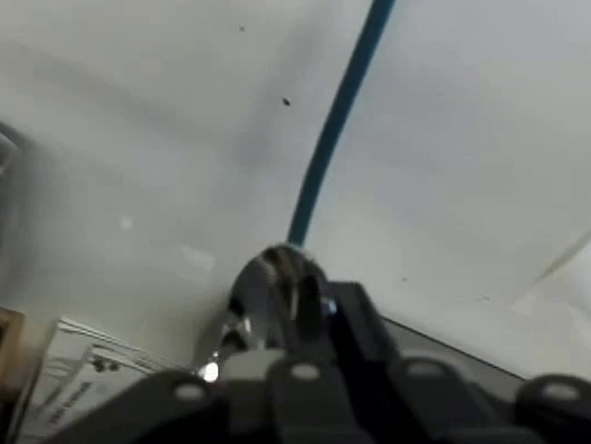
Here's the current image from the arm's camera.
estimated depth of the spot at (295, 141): 427 millimeters
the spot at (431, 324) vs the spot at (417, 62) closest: the spot at (417, 62)
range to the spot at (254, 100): 412 millimeters
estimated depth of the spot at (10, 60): 406 millimeters
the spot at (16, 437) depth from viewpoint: 563 millimeters
